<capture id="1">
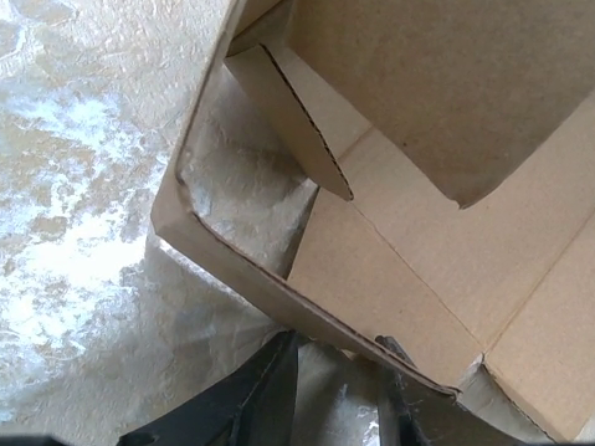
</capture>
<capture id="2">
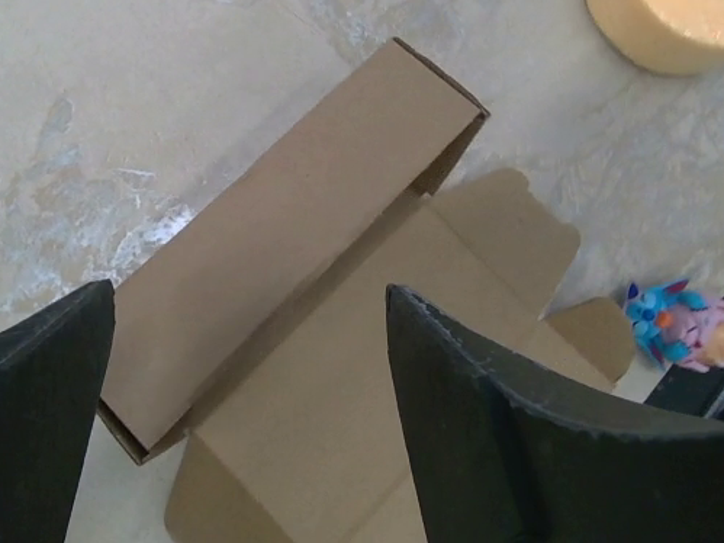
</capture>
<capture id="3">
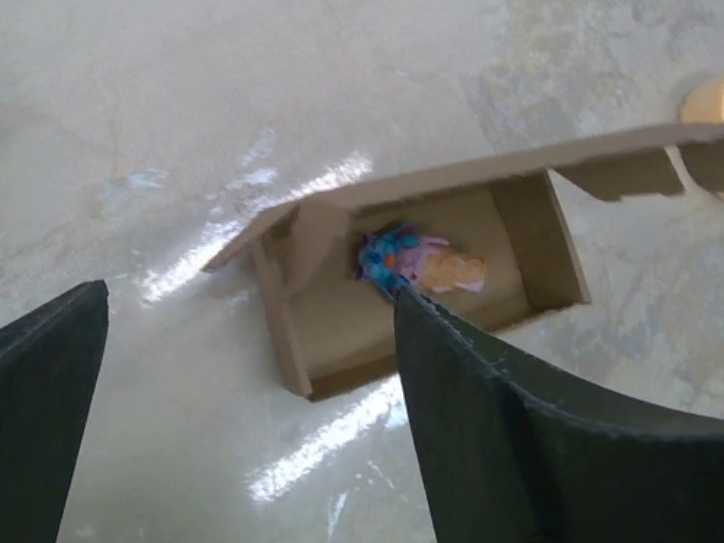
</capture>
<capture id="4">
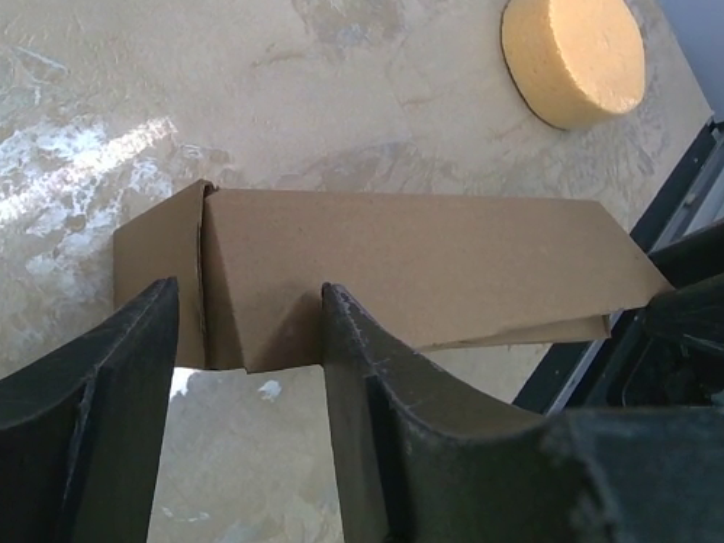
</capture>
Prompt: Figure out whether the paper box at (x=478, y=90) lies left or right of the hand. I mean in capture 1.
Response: right

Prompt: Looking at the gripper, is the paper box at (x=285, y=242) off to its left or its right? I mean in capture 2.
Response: right

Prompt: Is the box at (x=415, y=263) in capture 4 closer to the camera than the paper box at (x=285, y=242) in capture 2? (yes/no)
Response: yes

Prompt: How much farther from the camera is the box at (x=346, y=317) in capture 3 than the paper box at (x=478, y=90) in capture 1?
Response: 0.282 m

